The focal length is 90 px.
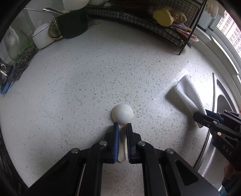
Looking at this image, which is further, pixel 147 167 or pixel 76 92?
pixel 76 92

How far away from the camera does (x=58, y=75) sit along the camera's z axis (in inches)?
5.77

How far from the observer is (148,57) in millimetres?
167

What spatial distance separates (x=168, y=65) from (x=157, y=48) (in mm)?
52

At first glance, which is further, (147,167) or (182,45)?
(182,45)

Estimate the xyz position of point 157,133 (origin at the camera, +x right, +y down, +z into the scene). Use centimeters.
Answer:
(5.4, 4.8, 12.4)

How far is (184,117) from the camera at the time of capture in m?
0.133

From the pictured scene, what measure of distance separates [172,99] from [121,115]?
9.1cm

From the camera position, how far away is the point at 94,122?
125 mm

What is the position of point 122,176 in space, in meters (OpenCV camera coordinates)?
(0.001, 0.110, 0.102)

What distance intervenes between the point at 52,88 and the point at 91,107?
9.2 cm

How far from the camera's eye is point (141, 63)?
0.528 ft

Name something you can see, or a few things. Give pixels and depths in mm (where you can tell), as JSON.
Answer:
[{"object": "white pot", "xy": [42, 37]}, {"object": "cream plastic spoon", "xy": [122, 114], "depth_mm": 124}, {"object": "speckled white counter", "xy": [90, 78], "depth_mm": 146}, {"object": "towel", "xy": [188, 92], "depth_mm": 127}]

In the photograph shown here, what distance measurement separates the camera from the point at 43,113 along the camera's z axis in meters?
0.122

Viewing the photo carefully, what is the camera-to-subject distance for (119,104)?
135mm

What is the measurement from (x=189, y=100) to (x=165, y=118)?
0.176ft

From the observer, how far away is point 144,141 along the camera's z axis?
76mm

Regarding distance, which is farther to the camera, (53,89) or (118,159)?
(53,89)
